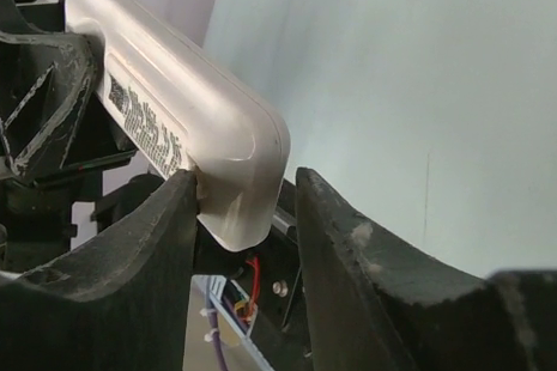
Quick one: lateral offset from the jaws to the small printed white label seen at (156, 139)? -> Left: 2.8 cm
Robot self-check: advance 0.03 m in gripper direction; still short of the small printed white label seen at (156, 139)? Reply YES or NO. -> NO
